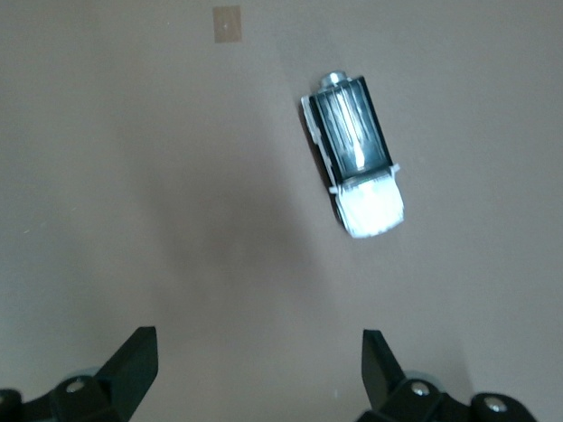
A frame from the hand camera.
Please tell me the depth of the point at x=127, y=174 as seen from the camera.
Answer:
The point at x=127, y=174 appears at a camera distance of 12.4 in.
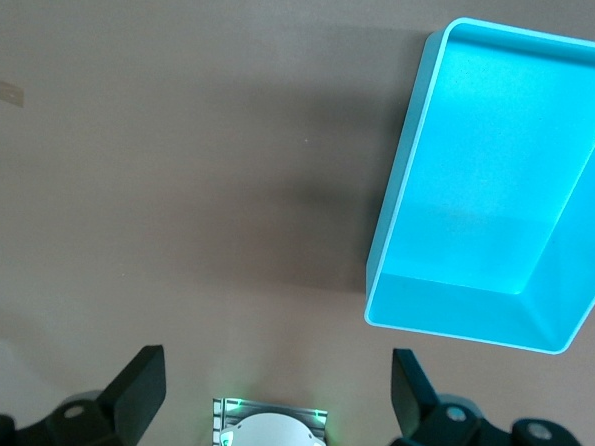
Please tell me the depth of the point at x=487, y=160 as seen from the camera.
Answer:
The point at x=487, y=160 appears at a camera distance of 17.6 in.
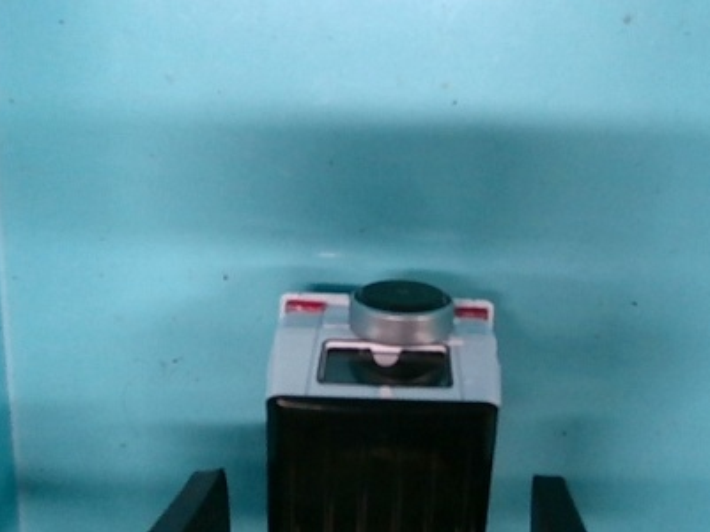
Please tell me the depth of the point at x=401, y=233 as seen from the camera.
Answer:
The point at x=401, y=233 appears at a camera distance of 6.7 in.
